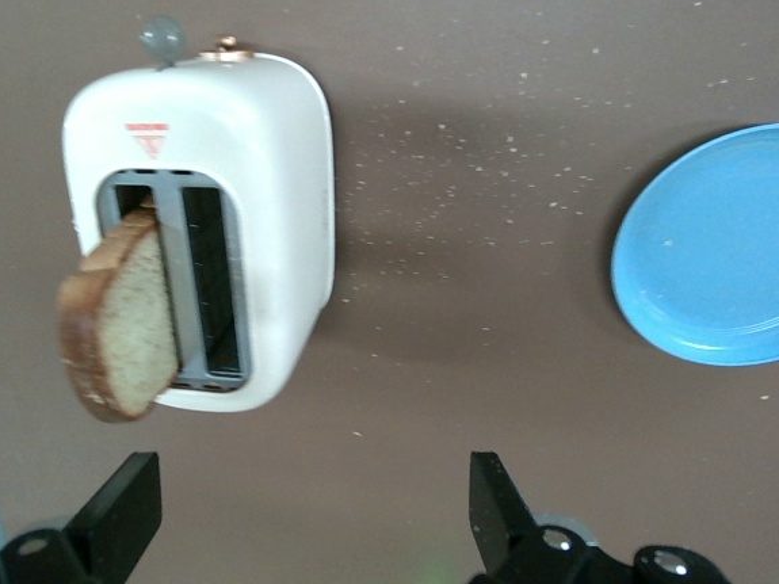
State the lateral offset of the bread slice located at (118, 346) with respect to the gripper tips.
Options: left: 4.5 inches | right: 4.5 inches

left: 4.5 inches

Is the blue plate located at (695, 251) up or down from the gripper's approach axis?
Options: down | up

up

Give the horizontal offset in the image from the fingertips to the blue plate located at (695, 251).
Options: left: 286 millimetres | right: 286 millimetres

right: 286 millimetres

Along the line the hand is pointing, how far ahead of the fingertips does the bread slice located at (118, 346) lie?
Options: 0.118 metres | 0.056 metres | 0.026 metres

0.118 metres

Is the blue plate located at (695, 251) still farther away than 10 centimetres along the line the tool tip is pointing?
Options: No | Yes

Yes

